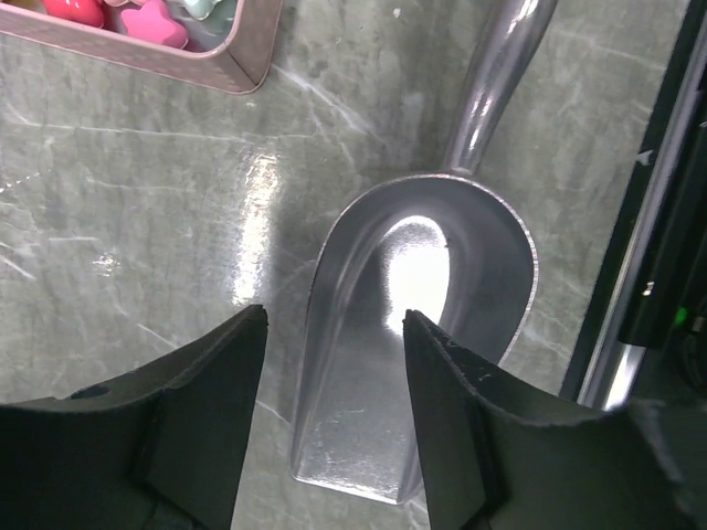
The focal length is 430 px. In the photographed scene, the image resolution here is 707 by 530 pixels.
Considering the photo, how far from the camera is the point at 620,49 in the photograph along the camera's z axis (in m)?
0.181

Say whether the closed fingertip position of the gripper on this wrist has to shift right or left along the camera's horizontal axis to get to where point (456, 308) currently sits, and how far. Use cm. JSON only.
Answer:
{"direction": "right", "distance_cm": 5.1}

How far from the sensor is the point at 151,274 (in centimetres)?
19.3

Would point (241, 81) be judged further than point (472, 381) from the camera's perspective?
Yes

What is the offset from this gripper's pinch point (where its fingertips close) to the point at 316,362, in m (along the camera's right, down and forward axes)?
(-0.010, 0.025, 0.044)

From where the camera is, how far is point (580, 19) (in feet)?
0.584

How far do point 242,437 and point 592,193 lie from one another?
17.6cm

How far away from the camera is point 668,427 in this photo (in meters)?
0.032

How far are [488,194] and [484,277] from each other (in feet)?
0.122

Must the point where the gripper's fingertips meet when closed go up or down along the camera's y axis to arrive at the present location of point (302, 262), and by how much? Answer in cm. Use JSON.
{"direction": "up", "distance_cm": 2.0}

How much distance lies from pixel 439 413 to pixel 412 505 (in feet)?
0.535

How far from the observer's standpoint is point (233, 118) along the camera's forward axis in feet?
0.595

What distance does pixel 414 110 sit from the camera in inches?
7.22

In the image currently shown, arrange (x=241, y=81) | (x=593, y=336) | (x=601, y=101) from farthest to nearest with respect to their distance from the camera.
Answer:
(x=593, y=336)
(x=601, y=101)
(x=241, y=81)

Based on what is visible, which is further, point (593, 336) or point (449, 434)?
point (593, 336)

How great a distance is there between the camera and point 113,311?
0.196 meters

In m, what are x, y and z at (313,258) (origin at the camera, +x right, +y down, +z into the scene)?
(-0.017, -0.004, 0.194)

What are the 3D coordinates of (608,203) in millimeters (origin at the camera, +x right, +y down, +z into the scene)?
(116, -29, 194)

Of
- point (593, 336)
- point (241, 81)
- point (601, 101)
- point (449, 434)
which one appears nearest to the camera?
point (449, 434)

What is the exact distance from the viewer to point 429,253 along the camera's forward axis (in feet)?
0.602

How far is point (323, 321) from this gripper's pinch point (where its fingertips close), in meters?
0.036

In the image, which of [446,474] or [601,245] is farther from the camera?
[601,245]

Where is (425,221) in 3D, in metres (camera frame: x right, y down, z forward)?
(0.030, -0.019, 0.179)

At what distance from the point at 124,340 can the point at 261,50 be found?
0.462ft

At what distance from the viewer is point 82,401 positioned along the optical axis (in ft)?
0.220

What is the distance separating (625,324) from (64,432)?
0.744ft
